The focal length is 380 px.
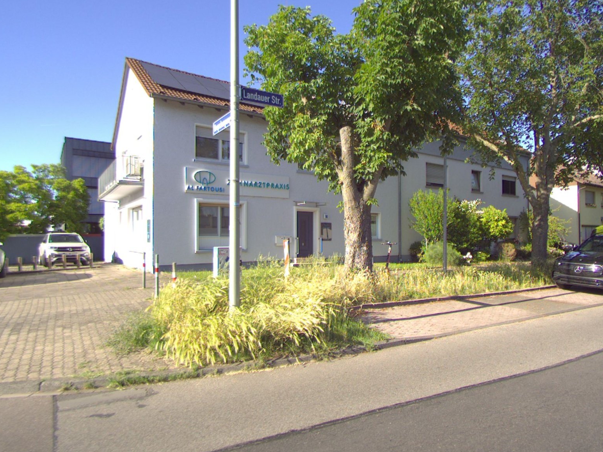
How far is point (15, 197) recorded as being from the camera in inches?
934

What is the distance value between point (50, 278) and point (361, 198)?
10289 mm

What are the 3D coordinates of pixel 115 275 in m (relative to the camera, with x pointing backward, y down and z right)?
(-12.61, 1.53, -6.03)

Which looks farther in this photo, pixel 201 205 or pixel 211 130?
pixel 201 205

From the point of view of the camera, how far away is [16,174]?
24.6 m

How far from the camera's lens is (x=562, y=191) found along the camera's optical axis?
33778 mm

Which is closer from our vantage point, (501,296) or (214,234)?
(501,296)

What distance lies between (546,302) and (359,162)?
5.39 metres

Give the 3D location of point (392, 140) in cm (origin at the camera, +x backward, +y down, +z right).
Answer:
(-866, -187, 207)

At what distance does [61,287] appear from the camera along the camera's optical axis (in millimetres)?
10475

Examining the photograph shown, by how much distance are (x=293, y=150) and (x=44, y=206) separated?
22409mm

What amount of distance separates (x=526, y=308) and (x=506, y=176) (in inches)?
877

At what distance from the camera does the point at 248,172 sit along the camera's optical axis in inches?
621

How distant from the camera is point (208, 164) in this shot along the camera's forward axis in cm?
1490

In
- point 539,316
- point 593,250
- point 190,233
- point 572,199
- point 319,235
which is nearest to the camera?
point 539,316

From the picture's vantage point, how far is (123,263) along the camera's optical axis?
57.1 ft

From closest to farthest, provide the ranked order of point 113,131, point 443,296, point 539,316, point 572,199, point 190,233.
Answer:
1. point 539,316
2. point 443,296
3. point 190,233
4. point 113,131
5. point 572,199

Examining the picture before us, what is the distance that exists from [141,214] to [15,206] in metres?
14.0

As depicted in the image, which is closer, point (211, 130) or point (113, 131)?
point (211, 130)

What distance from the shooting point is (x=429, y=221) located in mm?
19549

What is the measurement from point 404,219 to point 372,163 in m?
13.1

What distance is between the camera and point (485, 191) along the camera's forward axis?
1004 inches

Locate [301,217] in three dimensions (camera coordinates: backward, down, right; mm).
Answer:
(-18483, -369, 22)
